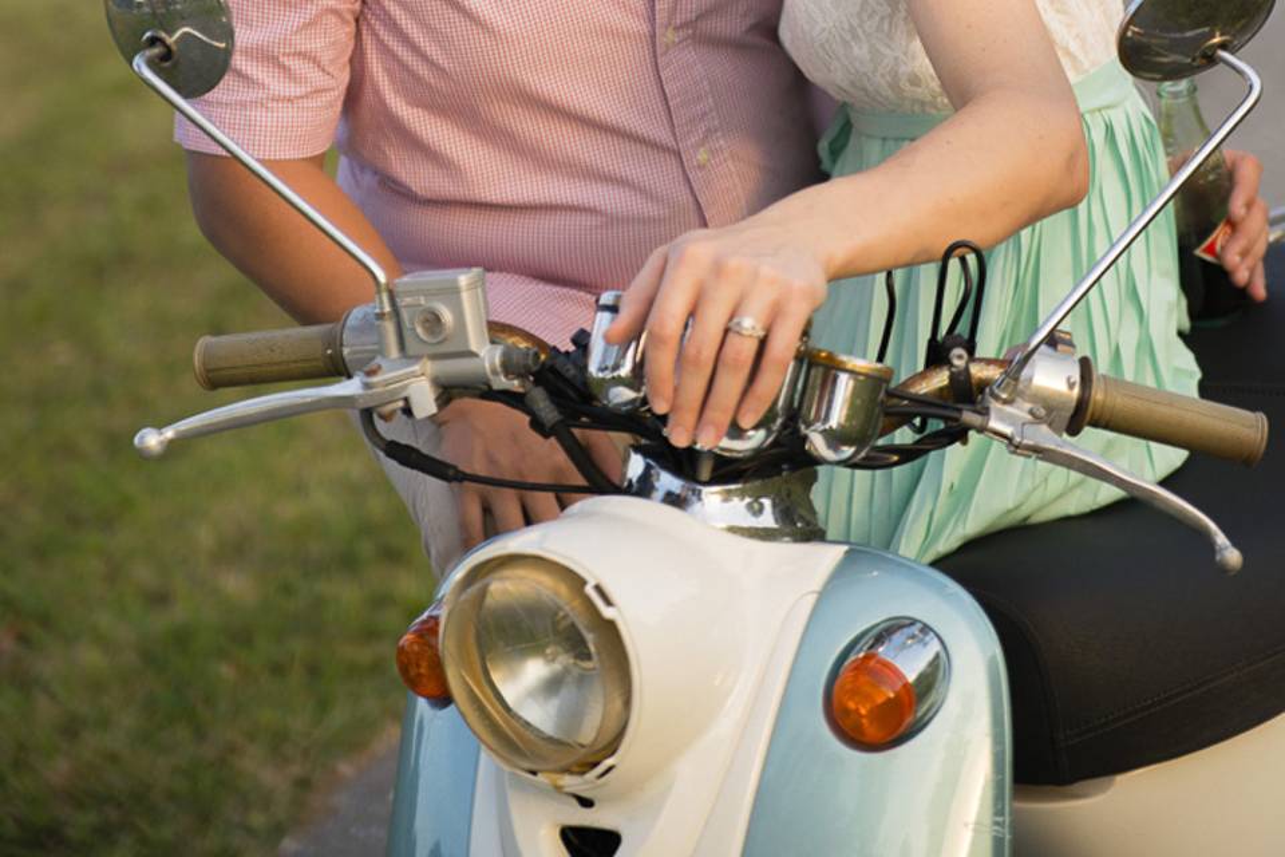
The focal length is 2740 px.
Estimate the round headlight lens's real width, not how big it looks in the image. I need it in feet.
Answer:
0.4 ft
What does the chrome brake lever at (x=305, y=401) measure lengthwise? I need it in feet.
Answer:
0.6 ft
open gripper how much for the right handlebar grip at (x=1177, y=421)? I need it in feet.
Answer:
0.1 ft
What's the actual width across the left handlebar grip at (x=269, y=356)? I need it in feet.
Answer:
0.1 ft
